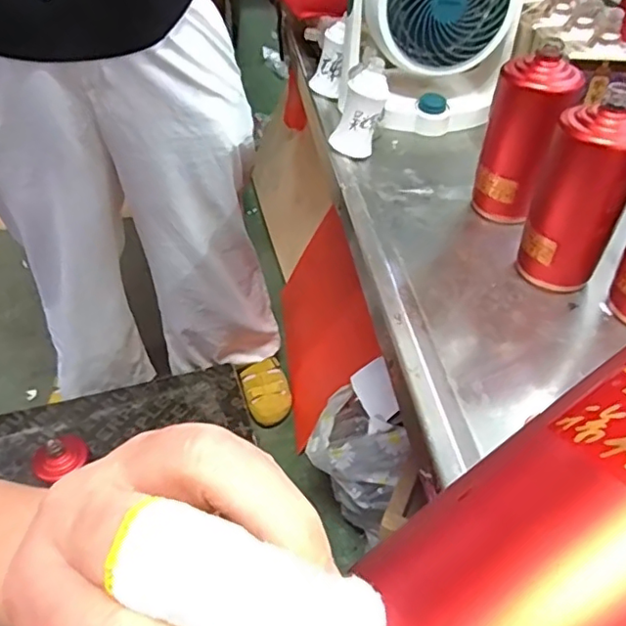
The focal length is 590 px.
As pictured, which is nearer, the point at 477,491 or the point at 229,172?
the point at 477,491

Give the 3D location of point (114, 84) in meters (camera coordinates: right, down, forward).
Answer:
(-0.248, -0.285, 0.734)

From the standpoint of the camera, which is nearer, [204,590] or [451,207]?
[204,590]

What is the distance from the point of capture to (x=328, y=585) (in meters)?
0.129

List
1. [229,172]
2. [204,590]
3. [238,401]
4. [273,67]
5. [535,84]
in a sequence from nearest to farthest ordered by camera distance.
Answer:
[204,590], [535,84], [229,172], [238,401], [273,67]

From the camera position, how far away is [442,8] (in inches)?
30.27

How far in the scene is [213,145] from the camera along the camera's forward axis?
849 mm

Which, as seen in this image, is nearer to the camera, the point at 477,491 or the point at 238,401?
the point at 477,491

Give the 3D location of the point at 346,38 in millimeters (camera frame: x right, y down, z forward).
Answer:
(48, -393, 843)

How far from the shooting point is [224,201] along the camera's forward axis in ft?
3.056

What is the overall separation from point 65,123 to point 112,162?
82mm

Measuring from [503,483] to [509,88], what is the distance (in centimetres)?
55.9

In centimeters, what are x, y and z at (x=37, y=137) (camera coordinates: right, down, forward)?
(-36.5, -23.2, 77.8)

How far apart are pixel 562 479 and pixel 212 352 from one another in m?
1.101

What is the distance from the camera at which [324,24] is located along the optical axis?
0.910m

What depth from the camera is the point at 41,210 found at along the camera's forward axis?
869mm

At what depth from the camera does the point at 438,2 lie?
76.3 centimetres

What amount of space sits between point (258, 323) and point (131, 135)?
526 mm

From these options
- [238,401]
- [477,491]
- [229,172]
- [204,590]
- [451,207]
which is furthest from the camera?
[238,401]

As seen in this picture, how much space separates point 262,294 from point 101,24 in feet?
1.962

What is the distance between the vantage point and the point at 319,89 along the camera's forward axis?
3.020 feet

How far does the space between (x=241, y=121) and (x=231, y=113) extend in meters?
0.021

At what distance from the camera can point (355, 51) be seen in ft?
2.742
